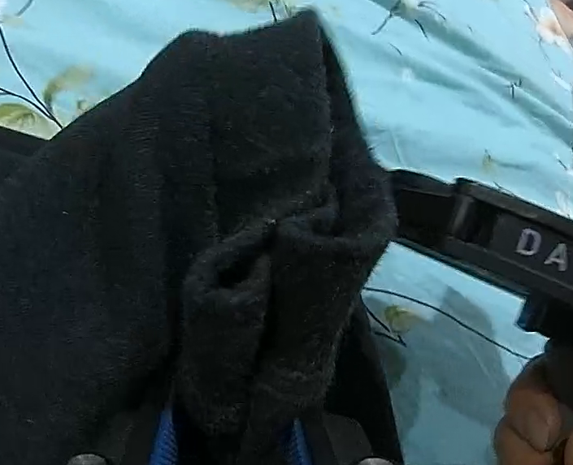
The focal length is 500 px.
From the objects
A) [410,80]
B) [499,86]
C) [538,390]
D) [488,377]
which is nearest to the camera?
[538,390]

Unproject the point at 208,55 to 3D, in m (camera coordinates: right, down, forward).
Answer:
(-0.015, -0.036, 0.097)

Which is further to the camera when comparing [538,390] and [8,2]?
[8,2]

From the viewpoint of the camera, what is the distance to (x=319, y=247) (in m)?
0.083

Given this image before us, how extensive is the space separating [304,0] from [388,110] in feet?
0.368

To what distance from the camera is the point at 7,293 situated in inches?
3.87

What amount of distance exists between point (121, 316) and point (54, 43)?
20.1cm

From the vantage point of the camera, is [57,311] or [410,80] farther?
[410,80]

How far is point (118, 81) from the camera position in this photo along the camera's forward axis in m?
0.239

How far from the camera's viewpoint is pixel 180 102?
9.7 centimetres

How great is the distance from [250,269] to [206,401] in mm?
29

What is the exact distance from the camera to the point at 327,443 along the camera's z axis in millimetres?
85

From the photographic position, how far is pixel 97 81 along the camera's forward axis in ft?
0.767

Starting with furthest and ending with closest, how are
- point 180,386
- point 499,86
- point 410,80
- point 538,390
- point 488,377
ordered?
point 499,86, point 410,80, point 488,377, point 538,390, point 180,386

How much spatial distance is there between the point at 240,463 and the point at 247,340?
3.6cm

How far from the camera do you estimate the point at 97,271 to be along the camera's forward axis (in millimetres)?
104

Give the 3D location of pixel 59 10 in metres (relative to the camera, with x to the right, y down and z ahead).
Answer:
(-0.129, -0.132, 0.251)

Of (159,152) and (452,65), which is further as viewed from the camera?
(452,65)

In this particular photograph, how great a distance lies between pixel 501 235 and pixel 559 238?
0.013 metres

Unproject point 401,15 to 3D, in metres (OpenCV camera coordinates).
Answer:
(0.102, -0.186, 0.396)

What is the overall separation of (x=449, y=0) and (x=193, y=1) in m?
0.309

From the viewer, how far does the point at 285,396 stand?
9.2 cm

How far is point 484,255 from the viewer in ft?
0.340
